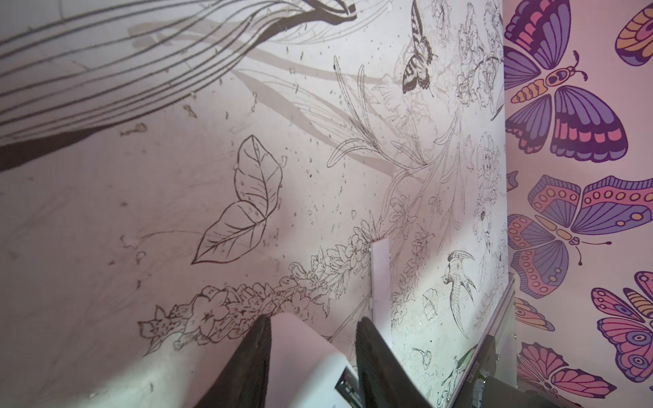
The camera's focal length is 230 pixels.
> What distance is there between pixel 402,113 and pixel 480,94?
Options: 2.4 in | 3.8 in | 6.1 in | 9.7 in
9.7 in
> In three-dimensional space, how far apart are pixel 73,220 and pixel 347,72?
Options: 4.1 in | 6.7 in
6.7 in
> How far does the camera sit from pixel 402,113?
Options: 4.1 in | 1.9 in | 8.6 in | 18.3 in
8.6 in
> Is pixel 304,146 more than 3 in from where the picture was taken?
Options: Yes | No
Yes
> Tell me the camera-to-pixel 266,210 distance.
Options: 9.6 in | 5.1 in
5.1 in
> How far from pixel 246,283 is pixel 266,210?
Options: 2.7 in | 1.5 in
1.5 in
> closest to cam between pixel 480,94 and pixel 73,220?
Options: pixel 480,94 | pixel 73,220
pixel 73,220
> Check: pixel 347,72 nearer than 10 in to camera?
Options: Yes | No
Yes
